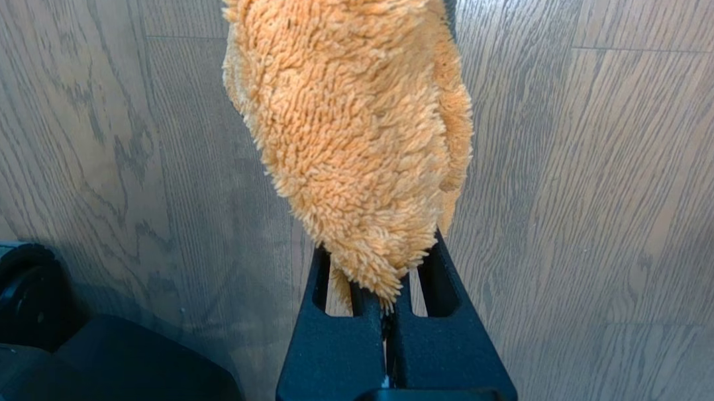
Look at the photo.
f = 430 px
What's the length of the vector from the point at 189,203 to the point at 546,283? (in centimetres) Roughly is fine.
41 cm
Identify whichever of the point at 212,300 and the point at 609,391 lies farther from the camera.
The point at 609,391
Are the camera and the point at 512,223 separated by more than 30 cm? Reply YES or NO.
YES
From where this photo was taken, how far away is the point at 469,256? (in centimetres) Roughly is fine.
47 cm
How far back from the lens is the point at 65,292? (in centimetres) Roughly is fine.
47 cm
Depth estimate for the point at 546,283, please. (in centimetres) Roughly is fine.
49 cm
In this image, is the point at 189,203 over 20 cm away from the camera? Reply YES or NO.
YES
